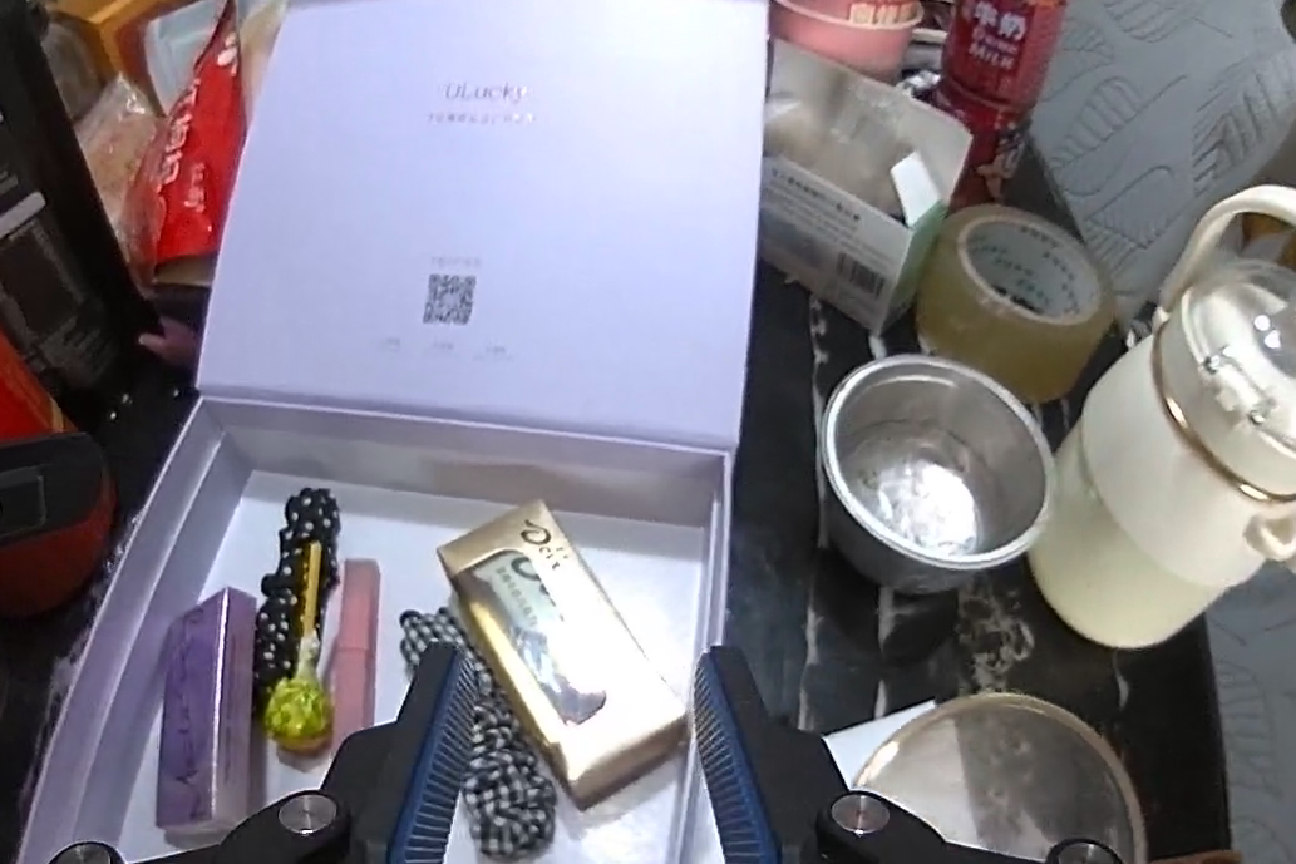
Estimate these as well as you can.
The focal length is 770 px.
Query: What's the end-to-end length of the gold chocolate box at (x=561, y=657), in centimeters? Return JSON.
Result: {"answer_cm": 10}
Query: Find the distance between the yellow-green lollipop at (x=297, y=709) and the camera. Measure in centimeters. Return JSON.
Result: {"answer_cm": 25}
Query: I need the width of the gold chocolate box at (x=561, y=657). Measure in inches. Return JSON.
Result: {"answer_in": 2}
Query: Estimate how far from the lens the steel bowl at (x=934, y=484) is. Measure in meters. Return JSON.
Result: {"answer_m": 0.31}
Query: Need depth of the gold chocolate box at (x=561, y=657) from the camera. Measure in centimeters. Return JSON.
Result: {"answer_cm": 25}
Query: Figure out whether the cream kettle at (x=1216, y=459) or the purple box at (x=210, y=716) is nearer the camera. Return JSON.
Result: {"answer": "cream kettle"}
